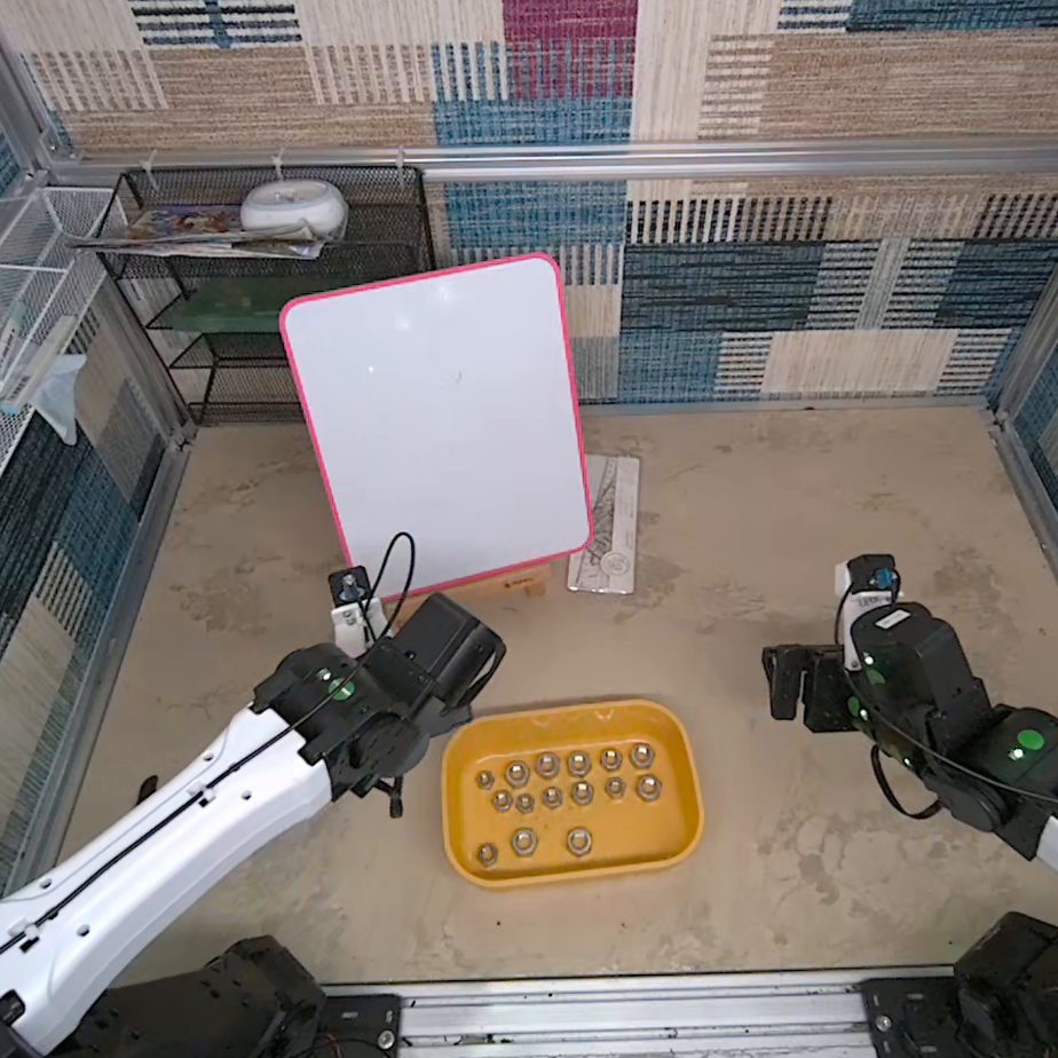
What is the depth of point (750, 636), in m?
1.002
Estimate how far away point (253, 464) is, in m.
1.164
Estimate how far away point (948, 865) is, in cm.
84.4
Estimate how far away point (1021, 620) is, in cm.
102.1
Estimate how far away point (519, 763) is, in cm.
89.7
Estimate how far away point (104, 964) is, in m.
0.429
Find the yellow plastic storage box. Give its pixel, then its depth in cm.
(581, 790), 87.8 cm
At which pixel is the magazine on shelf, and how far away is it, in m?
(163, 233), 0.925 m
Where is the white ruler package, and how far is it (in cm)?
(606, 563), 105.6 cm
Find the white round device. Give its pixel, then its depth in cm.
(308, 207), 90.1 cm
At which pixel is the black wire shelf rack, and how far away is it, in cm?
(210, 259), 81.6 cm
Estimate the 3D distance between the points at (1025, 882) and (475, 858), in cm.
53.1
